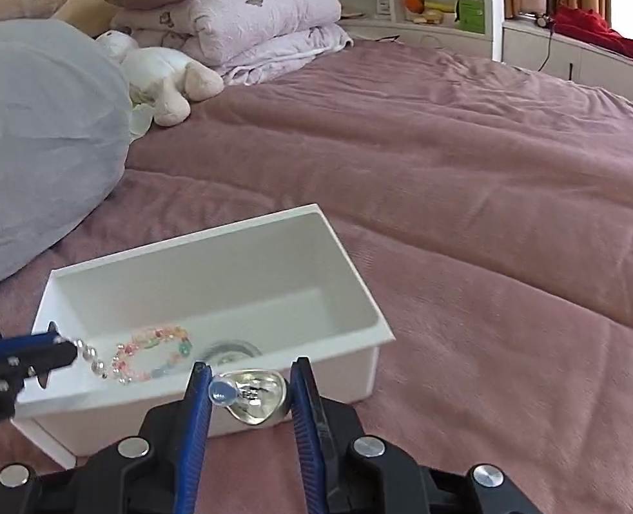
> If I'm looking through this camera, how far away is pixel (x=242, y=114)?
753 mm
> The white stuffed toy near (x=163, y=81) is how far from the camera?
807 mm
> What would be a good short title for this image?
Sorting jewellery with a gripper
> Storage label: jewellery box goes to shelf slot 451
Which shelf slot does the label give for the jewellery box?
The label says the jewellery box goes to shelf slot 451.
> How far is the white stuffed toy near (x=163, y=81) located from pixel (x=300, y=66)?
474 mm
> what depth is pixel (x=300, y=66) at
1121 mm
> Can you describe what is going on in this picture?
A gripper with black and blue jaws is holding a small shiny item near an open white box on a bed. Some jewellery, including a beaded bracelet, lies inside the box. Bedding and a soft toy are in the background.
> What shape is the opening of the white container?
Roughly rectangular
